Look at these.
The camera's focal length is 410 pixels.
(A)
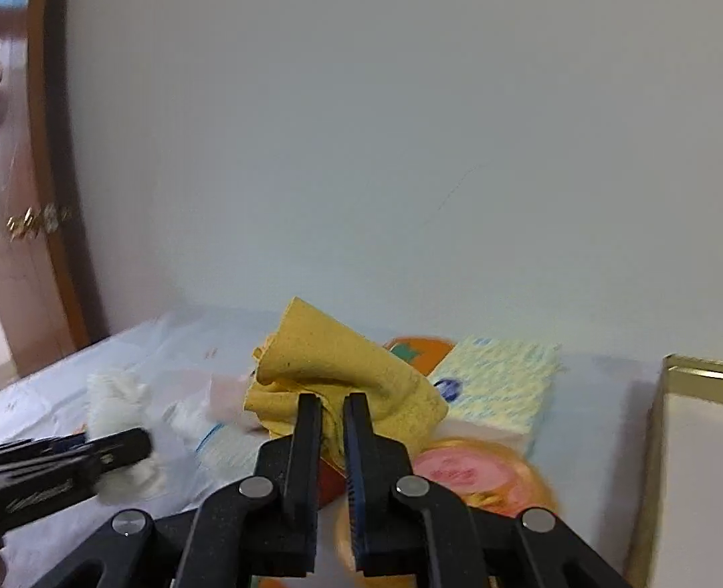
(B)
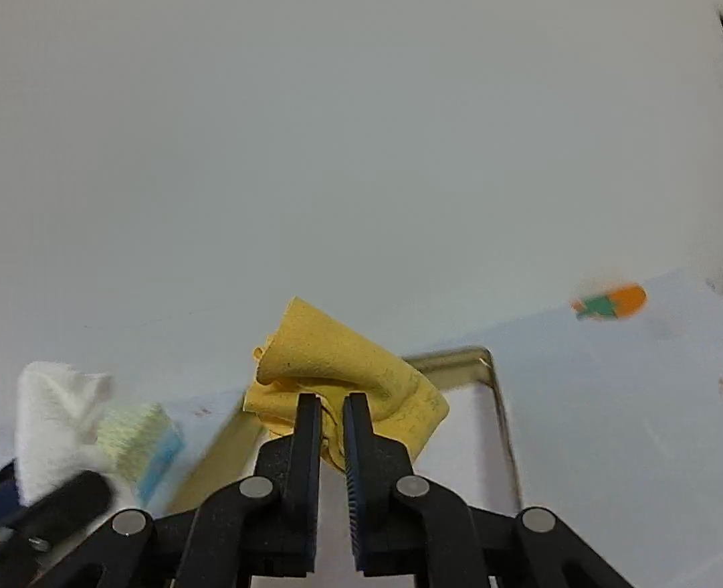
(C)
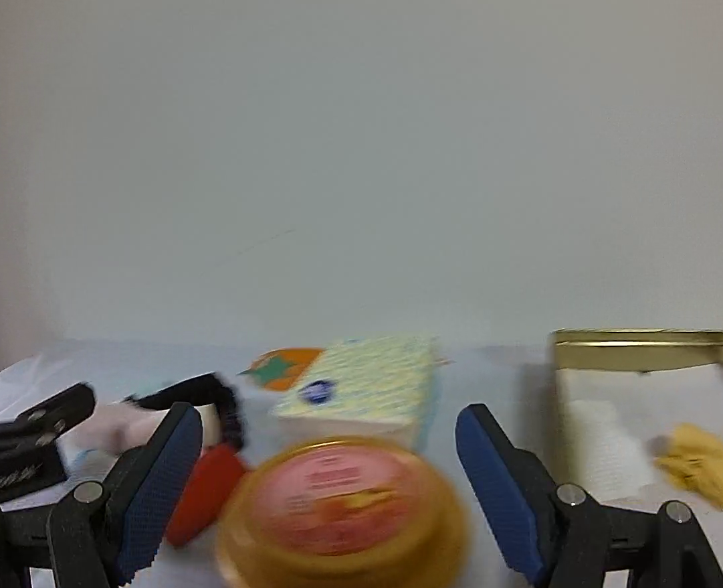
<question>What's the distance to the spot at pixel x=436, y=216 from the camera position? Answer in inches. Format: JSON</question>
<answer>{"result_in": 15.4}</answer>
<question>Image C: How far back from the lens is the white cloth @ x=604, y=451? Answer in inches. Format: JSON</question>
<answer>{"result_in": 7.3}</answer>
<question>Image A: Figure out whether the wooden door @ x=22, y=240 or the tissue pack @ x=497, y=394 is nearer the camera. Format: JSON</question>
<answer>{"result": "tissue pack"}</answer>
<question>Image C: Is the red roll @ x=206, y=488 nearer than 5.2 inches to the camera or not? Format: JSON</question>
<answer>{"result": false}</answer>
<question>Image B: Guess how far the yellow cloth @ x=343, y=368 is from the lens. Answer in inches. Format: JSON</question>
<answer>{"result_in": 4.8}</answer>
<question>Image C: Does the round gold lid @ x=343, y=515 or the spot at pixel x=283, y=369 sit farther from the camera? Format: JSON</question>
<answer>{"result": "spot at pixel x=283, y=369"}</answer>
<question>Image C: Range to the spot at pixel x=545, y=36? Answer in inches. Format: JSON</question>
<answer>{"result_in": 12.0}</answer>
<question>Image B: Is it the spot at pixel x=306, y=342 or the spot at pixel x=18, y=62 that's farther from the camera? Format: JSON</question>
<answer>{"result": "spot at pixel x=18, y=62"}</answer>
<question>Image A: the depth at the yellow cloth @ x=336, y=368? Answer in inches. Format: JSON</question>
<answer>{"result_in": 4.7}</answer>
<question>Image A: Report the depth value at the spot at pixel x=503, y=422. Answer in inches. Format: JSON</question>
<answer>{"result_in": 9.1}</answer>
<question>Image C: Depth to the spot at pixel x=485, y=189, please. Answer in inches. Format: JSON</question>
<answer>{"result_in": 14.7}</answer>
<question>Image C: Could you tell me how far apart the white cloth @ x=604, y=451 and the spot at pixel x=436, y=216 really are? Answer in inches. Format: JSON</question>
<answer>{"result_in": 10.5}</answer>
